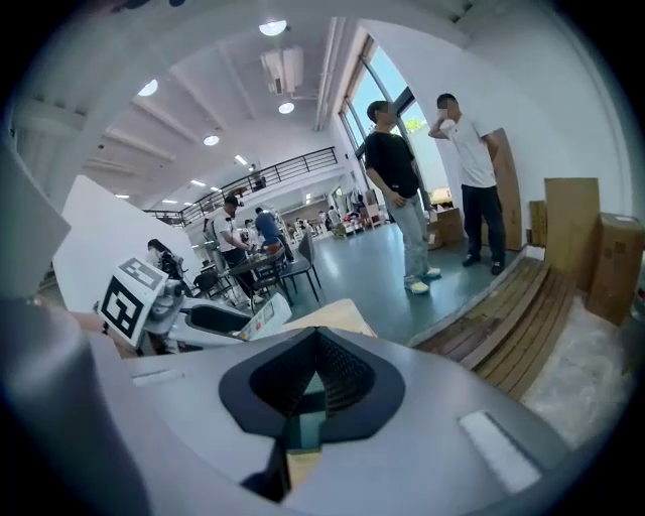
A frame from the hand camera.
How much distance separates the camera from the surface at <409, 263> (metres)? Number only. 1.24
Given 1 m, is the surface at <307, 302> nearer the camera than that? Nope.
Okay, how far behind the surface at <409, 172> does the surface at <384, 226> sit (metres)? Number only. 3.14
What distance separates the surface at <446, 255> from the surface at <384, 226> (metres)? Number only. 2.84
